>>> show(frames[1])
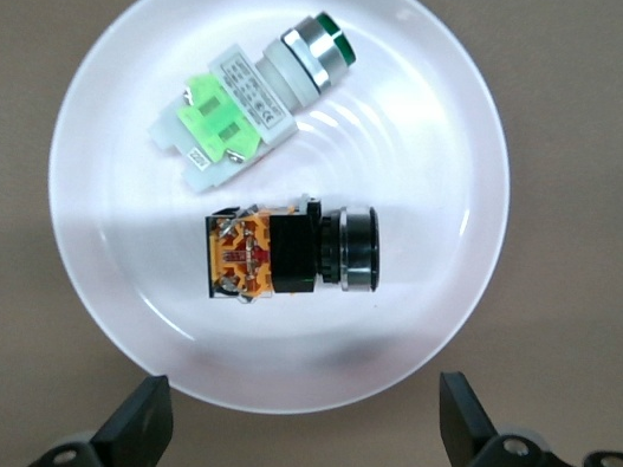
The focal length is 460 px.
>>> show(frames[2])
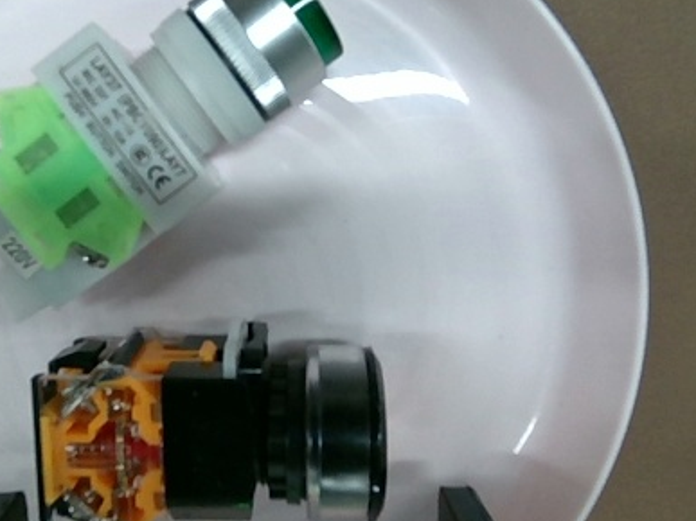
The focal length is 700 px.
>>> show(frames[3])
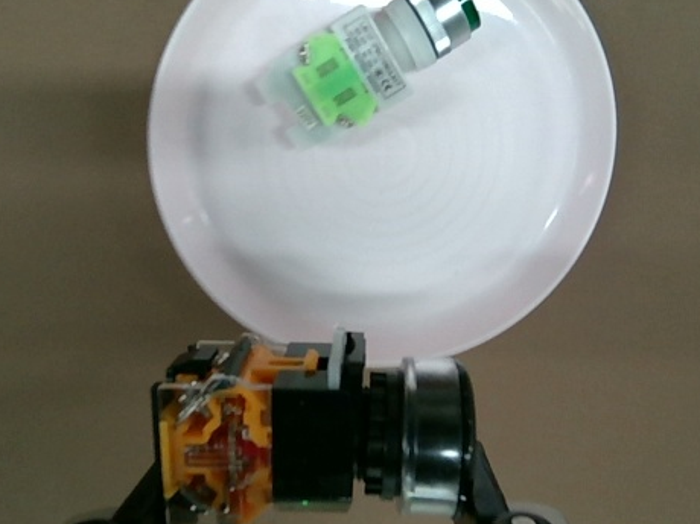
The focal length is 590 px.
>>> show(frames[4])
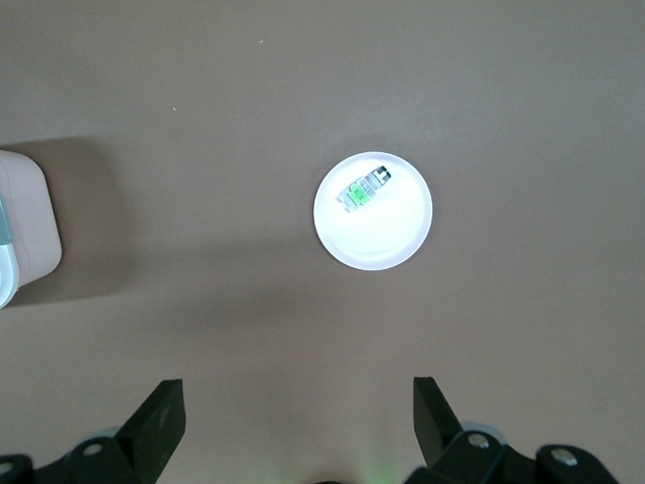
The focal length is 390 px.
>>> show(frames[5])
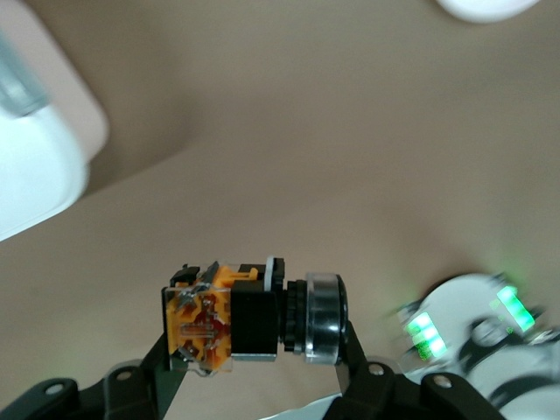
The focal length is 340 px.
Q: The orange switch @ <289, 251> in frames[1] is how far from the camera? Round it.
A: about 7 inches
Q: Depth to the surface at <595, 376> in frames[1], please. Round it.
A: about 8 inches
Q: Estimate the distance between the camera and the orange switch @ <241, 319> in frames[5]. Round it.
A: about 5 inches
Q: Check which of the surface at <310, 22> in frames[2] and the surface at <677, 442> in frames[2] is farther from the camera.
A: the surface at <677, 442> in frames[2]
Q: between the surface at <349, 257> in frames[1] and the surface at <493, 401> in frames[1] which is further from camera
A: the surface at <493, 401> in frames[1]
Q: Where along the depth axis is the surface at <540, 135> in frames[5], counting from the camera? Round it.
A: about 19 inches
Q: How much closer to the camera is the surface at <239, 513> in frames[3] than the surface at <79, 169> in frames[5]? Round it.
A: 8 inches
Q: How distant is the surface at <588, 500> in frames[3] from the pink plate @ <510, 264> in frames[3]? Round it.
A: about 6 inches
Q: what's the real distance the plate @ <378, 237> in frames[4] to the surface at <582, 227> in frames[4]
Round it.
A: about 13 inches
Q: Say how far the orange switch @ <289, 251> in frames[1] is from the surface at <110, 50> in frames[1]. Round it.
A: about 4 inches
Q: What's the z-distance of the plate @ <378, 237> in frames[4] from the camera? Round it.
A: about 25 inches
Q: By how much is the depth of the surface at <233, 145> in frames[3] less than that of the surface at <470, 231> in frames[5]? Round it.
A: 12 inches
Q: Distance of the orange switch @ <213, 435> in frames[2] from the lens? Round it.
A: about 5 inches
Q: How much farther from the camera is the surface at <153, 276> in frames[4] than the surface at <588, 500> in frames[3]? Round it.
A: 13 inches
